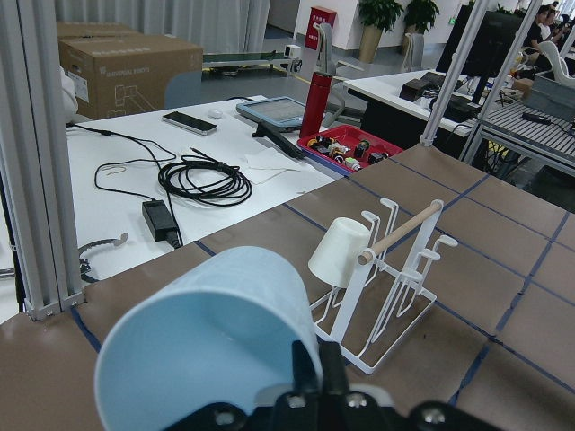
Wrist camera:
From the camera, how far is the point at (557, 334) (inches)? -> Looks like 29in.
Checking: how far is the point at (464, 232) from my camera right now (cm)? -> Depth: 97cm.
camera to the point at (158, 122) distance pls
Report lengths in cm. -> 130cm or so.
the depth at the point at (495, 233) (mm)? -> Maybe 994mm.
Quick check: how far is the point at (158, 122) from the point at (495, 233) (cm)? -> 101cm or so.
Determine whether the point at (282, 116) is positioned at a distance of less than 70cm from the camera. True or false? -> False.
